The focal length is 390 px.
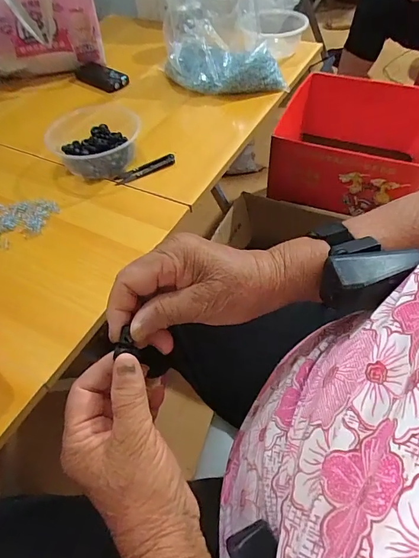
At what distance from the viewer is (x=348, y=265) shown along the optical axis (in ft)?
0.826

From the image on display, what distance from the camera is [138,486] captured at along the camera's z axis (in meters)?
0.228

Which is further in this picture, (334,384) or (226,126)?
(226,126)

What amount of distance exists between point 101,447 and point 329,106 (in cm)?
111.4

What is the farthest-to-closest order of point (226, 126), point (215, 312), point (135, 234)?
point (226, 126) > point (135, 234) > point (215, 312)

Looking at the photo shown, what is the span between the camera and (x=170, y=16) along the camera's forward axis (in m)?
0.713

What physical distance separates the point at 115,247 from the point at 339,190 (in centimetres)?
60.9

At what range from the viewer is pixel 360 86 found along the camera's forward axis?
3.448 feet

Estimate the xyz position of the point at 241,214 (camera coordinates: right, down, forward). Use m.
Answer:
(0.083, -0.167, 1.001)

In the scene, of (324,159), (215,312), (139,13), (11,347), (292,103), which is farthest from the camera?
(292,103)

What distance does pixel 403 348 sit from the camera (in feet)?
0.666

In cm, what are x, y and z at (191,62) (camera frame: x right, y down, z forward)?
(-3.4, -41.3, 74.2)

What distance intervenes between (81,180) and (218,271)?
0.412 metres

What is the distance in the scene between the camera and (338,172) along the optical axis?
0.887m

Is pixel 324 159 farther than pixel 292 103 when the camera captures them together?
No

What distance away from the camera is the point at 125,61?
2.708ft

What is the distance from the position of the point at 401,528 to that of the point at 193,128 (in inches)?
28.54

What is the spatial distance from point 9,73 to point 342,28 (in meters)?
2.039

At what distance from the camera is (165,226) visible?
20.86 inches

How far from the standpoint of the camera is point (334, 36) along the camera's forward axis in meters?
2.187

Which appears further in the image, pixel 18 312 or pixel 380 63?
pixel 380 63

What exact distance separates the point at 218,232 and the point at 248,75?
357 millimetres

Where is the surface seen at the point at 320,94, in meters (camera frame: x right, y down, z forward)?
(0.308, -0.513, 1.081)
